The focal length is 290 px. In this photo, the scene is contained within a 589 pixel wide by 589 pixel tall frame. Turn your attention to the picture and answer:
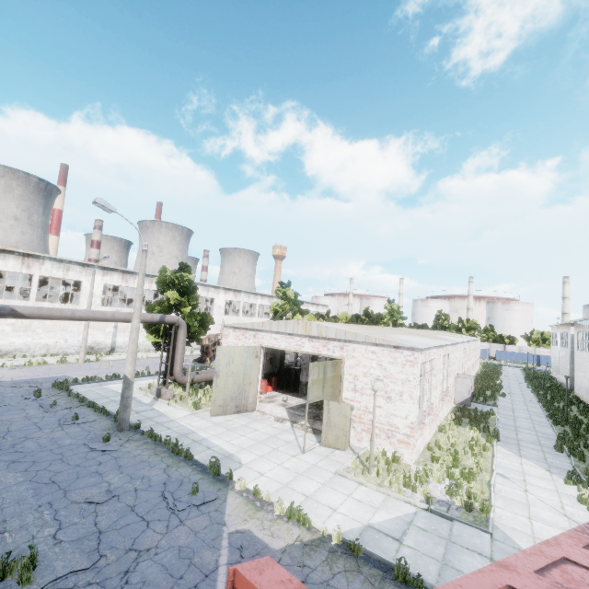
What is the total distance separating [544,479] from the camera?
12375 mm

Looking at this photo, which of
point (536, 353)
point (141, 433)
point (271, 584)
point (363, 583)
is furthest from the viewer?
point (536, 353)

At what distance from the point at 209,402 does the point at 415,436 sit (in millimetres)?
12414

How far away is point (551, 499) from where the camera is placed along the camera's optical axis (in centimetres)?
1085

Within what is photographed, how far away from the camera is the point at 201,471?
1077 cm

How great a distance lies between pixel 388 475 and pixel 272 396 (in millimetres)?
11634

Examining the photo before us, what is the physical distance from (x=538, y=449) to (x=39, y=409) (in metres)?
26.5

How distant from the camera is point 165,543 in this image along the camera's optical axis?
7352 mm

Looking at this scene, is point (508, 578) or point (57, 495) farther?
point (57, 495)

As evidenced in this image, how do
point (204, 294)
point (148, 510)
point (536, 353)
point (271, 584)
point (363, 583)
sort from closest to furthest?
point (271, 584) → point (363, 583) → point (148, 510) → point (204, 294) → point (536, 353)

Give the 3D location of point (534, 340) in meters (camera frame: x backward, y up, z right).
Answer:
(-70.62, -11.15, 57.49)

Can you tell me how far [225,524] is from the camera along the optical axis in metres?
8.20

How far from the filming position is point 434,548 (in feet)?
26.1

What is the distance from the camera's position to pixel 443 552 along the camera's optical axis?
780cm

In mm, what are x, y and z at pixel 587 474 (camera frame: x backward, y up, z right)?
(-12961, -7918, 12900)

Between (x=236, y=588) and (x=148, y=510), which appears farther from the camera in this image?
(x=148, y=510)

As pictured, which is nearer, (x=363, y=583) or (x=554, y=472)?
(x=363, y=583)

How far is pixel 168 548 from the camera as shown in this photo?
722cm

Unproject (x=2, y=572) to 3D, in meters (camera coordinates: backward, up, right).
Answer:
(-5.93, -5.60, -5.88)

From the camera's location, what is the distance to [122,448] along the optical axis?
1201 centimetres

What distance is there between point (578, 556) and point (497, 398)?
93.1 feet

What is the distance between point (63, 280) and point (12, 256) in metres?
17.6

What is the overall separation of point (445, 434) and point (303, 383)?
1004cm
